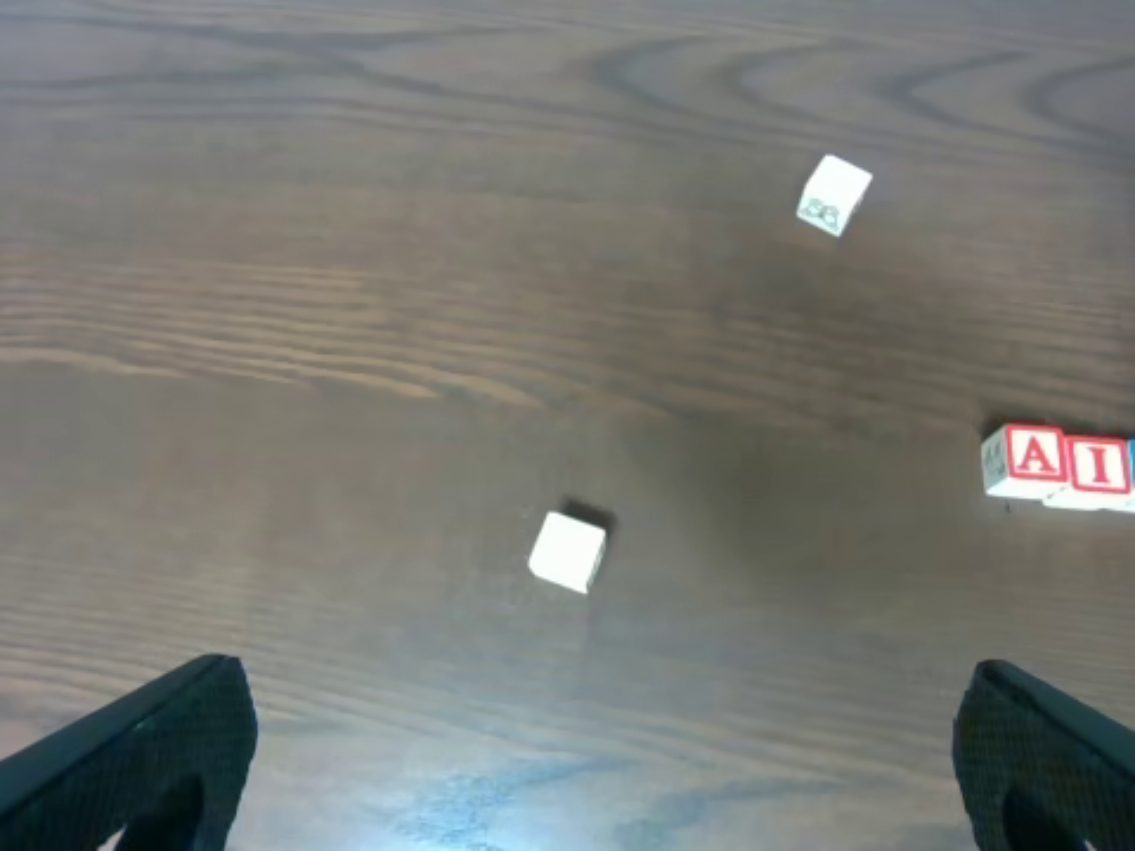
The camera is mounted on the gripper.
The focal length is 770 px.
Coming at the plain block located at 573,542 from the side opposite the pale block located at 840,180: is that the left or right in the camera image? Left
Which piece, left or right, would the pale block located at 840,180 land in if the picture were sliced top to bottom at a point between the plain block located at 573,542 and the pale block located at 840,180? Right
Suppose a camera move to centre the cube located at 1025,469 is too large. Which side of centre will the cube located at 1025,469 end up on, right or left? Left
